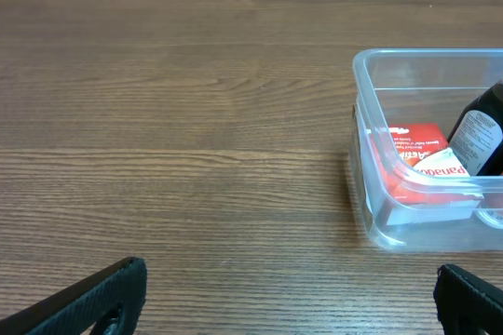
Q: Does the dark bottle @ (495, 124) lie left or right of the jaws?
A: Right.
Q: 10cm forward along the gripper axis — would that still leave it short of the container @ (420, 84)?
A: Yes.
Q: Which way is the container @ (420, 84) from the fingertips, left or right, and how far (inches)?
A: Right: 4.3in.
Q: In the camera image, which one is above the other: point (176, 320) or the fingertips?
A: The fingertips.
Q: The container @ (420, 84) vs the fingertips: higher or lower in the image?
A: Higher.
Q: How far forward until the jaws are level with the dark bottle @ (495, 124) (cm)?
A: 14.8cm.
